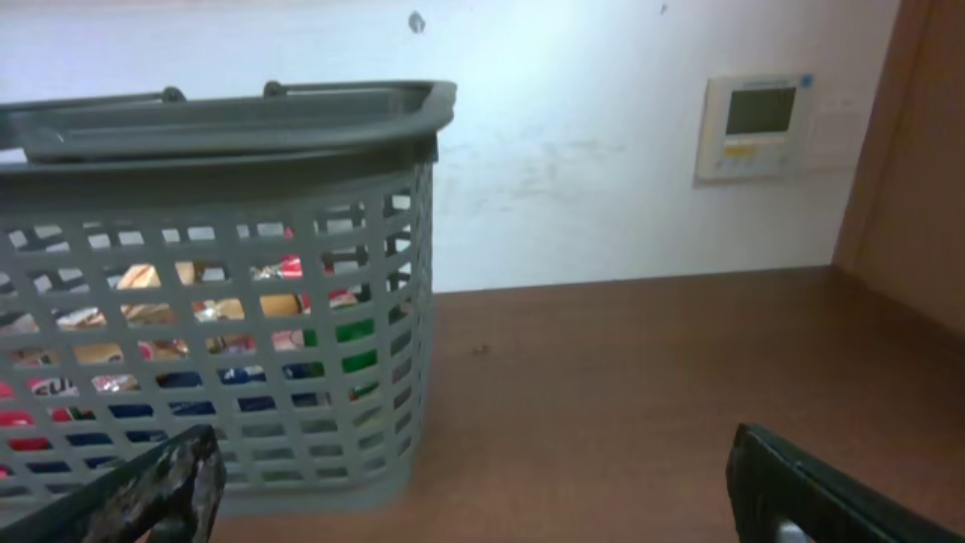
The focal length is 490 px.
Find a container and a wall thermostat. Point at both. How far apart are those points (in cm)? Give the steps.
Container: at (226, 122), depth: about 46.3 cm
Wall thermostat: at (760, 124), depth: about 58.9 cm
Gap in the image plane: about 58.3 cm
Depth gap = 58.9 - 46.3 = 12.6 cm
Total distance = sqrt(gap in the image plane^2 + depth gap^2) = sqrt(58.3^2 + 12.6^2) = 59.6 cm
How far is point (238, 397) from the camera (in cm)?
28.7
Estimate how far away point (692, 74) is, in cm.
56.8
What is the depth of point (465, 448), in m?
0.41
